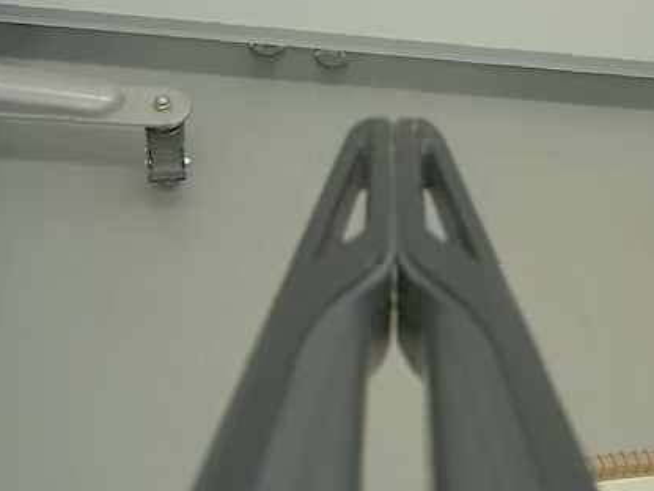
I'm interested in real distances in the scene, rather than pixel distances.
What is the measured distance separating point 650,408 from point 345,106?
0.431 m

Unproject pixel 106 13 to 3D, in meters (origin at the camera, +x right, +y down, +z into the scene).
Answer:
(-0.226, -0.239, 0.778)

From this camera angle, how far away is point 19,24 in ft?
2.902

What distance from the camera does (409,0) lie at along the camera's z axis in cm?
75.0

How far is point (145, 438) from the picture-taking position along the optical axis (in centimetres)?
58.5

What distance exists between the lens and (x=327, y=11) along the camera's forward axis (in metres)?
0.763

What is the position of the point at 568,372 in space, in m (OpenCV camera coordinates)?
(0.201, 0.105, 0.640)

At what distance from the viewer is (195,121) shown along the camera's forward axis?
807 mm

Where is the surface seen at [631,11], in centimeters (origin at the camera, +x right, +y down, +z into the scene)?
(31.3, -23.9, 74.7)

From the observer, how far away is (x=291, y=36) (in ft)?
2.592

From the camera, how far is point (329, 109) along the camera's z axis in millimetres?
834

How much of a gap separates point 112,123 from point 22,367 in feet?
0.739

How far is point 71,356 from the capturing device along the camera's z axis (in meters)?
0.626

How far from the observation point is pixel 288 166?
2.536 feet
